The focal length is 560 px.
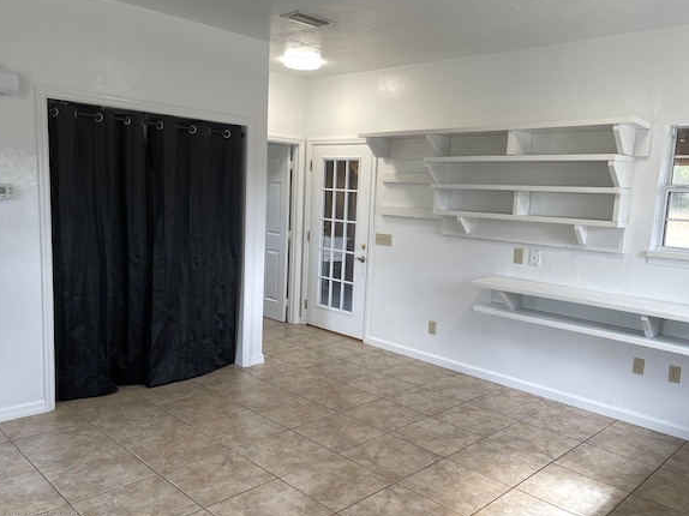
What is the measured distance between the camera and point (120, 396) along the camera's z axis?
3891mm

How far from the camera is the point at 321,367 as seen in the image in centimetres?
474

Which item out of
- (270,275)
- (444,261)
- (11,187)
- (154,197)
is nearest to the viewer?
(11,187)

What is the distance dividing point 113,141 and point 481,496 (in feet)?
10.1

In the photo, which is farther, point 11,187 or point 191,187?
point 191,187

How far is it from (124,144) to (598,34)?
3258mm

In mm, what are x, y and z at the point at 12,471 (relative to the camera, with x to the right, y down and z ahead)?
(-1677, 1077, 2846)

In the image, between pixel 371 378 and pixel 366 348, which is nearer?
pixel 371 378

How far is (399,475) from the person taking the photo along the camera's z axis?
297 cm

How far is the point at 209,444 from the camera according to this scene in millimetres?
3232

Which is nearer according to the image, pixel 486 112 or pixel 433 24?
pixel 433 24

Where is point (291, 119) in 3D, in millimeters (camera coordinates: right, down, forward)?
(-549, -1426, 5816)

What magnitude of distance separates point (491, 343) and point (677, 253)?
1538 mm

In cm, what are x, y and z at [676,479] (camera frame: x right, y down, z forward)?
(182, 121, 307)

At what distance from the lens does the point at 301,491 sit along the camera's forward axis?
277cm

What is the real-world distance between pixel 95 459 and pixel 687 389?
3.56 m

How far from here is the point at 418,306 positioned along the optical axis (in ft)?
16.6

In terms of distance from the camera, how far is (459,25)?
3.75m

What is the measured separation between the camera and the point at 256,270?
4608 millimetres

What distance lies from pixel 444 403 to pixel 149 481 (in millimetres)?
2101

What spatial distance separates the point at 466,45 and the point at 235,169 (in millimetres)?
1987

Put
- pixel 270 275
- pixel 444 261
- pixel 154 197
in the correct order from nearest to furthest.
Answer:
pixel 154 197, pixel 444 261, pixel 270 275

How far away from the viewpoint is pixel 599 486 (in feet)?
9.71
